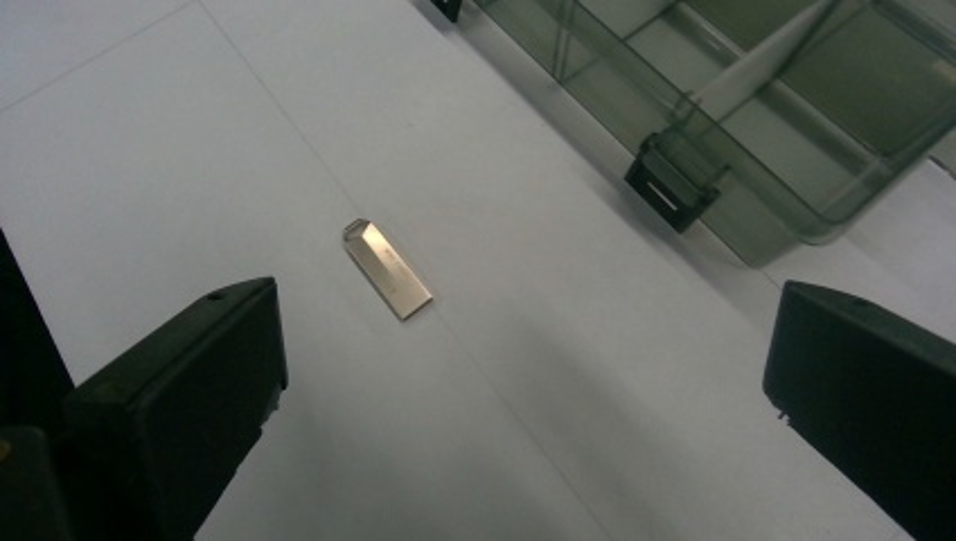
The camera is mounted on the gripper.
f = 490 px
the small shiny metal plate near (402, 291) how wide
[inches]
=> around 0.5 in
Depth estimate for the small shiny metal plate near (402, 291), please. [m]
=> around 0.163 m
